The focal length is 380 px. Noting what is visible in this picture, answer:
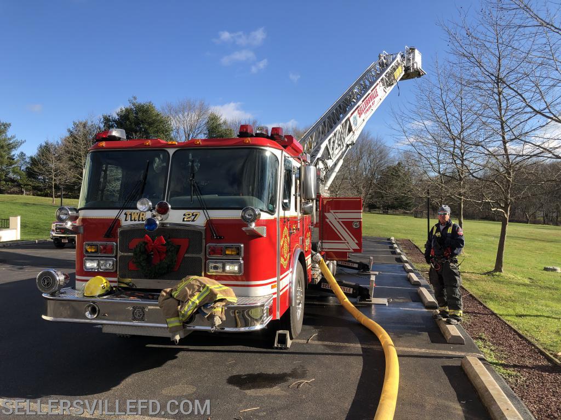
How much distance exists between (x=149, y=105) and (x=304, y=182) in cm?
2406

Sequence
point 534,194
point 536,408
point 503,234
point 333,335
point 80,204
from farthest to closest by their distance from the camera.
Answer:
point 503,234 → point 534,194 → point 333,335 → point 80,204 → point 536,408

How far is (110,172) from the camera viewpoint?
4.71 metres

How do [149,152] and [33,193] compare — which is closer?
[149,152]

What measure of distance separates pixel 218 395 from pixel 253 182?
7.30 ft

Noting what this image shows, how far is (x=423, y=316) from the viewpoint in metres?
6.53

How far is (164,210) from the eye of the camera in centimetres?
418

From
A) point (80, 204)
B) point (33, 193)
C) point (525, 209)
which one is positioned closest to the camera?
point (80, 204)

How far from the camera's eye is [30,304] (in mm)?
7113

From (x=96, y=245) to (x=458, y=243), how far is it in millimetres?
5091

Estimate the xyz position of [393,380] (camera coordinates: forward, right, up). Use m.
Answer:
(3.74, 1.10, -1.67)

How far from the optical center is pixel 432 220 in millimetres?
42562

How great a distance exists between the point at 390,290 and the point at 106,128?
1028 inches

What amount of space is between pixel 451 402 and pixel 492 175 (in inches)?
223

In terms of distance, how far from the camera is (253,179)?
4340 mm

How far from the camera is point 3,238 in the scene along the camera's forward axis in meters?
18.2

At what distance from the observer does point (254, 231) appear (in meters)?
4.00

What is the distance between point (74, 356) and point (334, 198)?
5.65 m

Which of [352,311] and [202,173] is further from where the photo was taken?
[352,311]

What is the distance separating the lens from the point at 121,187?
15.2 ft

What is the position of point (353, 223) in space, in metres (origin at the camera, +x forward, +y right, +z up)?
(8.39, 1.59, -0.29)

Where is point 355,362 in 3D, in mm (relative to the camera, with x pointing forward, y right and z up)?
(4559, 897, -1824)

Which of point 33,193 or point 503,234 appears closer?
point 503,234
